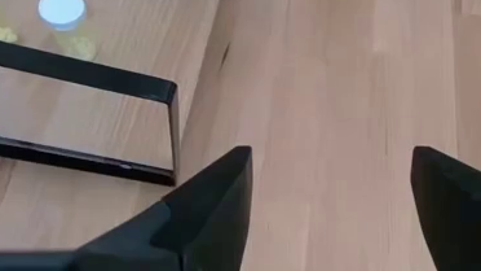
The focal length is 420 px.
| horizontal and vertical gripper correction for the white cap at (60, 3) | left 16 centimetres and up 2 centimetres |
| fingertips to the white cap at (60, 3) along approach axis | 17 centimetres |
